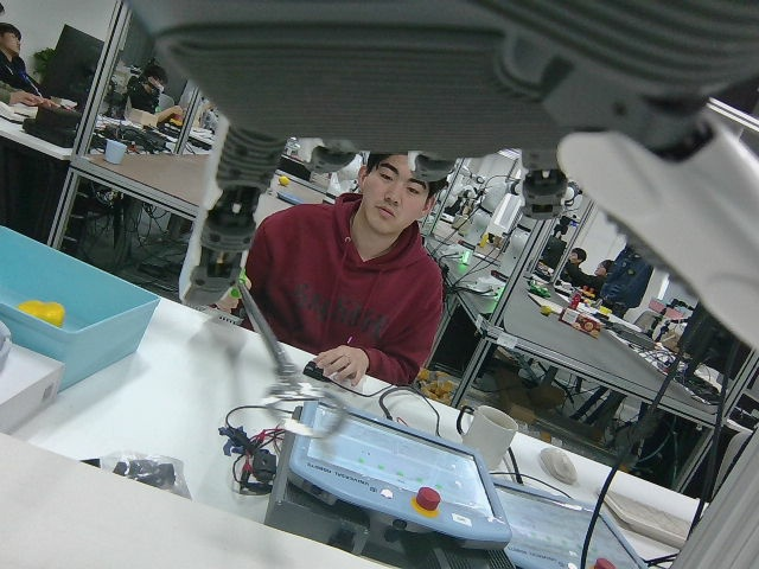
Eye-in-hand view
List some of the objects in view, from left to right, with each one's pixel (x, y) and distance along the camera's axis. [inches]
- white box: [30, 381], 25.9 in
- yellow object: [53, 313], 33.8 in
- teal plastic bin: [71, 301], 36.9 in
- clear plastic bag: [161, 472], 26.6 in
- white mug: [491, 430], 41.0 in
- white computer mouse: [555, 461], 46.8 in
- white keyboard: [639, 517], 43.0 in

